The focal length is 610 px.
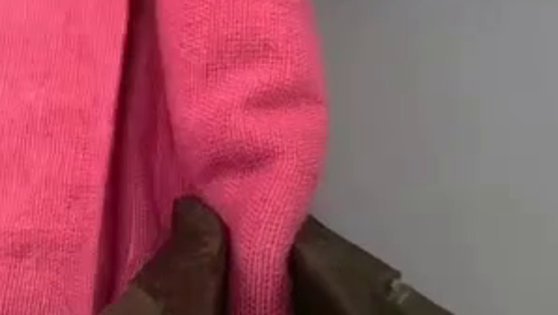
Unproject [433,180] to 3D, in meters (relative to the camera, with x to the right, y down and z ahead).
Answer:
(0.030, 0.005, 0.125)

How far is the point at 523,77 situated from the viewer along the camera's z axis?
0.134 meters

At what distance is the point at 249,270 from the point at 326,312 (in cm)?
2.1

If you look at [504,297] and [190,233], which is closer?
[190,233]

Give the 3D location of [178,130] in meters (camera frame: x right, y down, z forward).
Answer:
(-0.018, -0.005, 0.105)

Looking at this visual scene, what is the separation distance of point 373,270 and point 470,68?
0.067 metres

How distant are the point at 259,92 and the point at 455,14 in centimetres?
5.7

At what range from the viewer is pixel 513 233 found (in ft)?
0.413

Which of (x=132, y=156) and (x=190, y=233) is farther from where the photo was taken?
(x=132, y=156)

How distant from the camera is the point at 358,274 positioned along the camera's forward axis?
7.9 cm

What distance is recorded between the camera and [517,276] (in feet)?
0.408

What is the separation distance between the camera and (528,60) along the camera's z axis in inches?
5.31

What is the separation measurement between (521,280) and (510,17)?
54 millimetres

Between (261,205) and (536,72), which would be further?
(536,72)

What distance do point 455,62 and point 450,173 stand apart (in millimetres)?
23

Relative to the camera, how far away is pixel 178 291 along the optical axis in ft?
0.232

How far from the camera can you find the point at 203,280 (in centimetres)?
7.4

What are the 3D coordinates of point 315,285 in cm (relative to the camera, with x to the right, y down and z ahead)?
(0.4, 1.6, 7.8)

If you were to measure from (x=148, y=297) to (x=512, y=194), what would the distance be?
85 millimetres

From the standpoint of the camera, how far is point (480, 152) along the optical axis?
128 millimetres

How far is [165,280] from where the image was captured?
2.89 inches
